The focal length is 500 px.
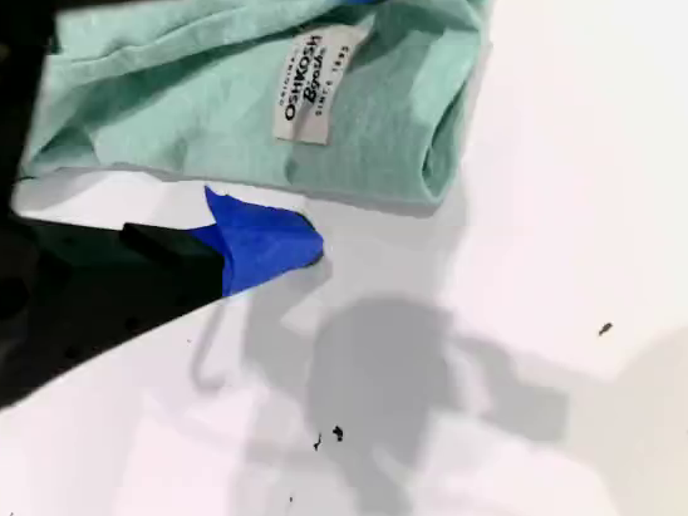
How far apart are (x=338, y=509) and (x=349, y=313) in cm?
4.4

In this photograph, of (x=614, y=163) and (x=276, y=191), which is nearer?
(x=614, y=163)

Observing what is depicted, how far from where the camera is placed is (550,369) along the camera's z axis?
86mm

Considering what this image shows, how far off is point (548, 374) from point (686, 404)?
0.020 meters

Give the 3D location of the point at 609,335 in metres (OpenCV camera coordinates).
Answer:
(0.044, 0.013, 0.083)

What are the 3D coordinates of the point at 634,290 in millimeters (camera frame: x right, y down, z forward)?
(48, 5, 81)

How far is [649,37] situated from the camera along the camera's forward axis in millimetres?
83

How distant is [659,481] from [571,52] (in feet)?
0.242

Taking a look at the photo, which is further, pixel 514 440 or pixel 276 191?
pixel 276 191

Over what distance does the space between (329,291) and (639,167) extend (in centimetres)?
6.5

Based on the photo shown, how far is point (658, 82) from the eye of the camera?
0.268ft

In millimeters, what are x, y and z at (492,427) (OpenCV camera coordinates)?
(28, 31, 91)

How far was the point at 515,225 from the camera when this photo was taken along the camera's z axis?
0.092 meters

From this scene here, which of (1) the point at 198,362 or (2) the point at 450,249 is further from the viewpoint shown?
(1) the point at 198,362

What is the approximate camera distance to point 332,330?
0.113m

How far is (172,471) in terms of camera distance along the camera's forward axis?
14.4 cm

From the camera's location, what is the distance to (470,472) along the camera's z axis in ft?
0.305

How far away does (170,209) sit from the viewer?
0.152 m

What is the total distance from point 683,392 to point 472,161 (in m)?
0.053

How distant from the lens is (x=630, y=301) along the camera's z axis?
8.2 cm
